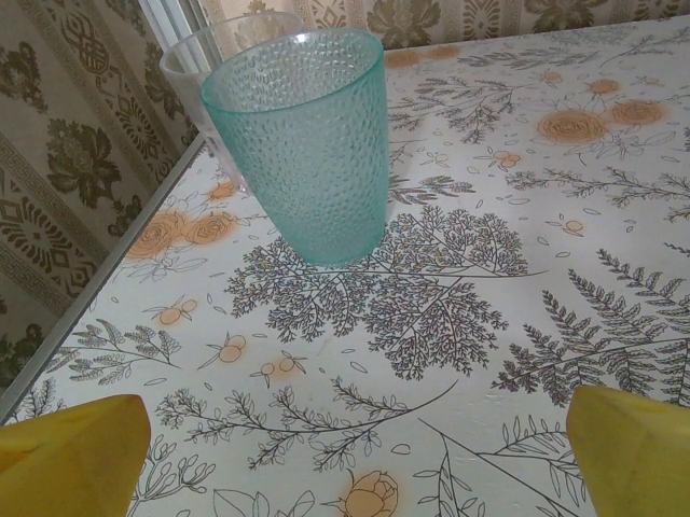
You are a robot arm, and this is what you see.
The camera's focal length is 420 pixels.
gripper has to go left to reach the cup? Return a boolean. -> True
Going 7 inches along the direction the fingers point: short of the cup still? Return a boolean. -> False
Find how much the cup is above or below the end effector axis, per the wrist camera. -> Up: 1.7 inches.
